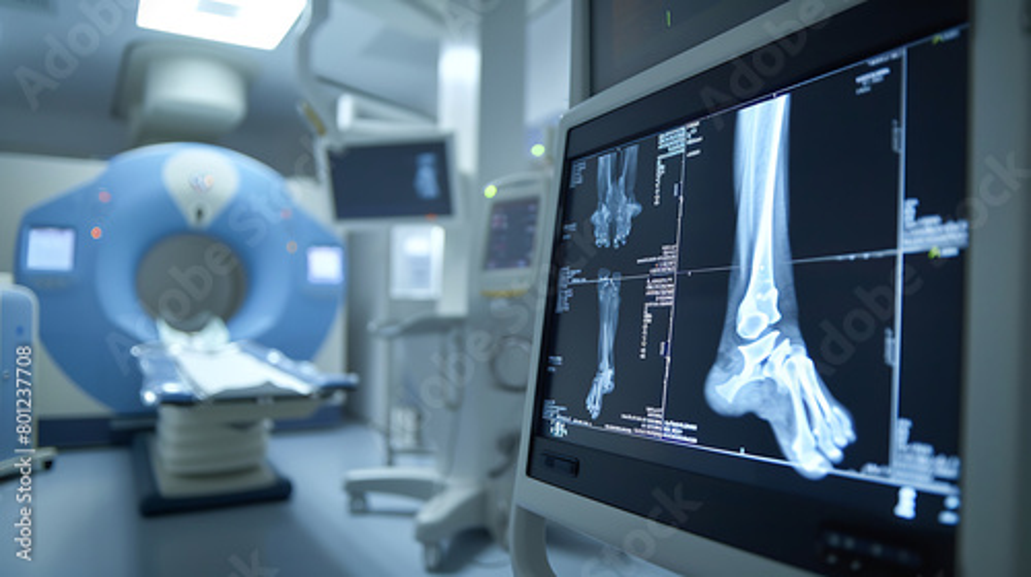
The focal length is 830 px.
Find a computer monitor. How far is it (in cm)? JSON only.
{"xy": [394, 180], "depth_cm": 284.2}
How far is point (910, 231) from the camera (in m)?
0.958
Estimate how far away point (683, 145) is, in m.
1.126
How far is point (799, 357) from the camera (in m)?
1.010
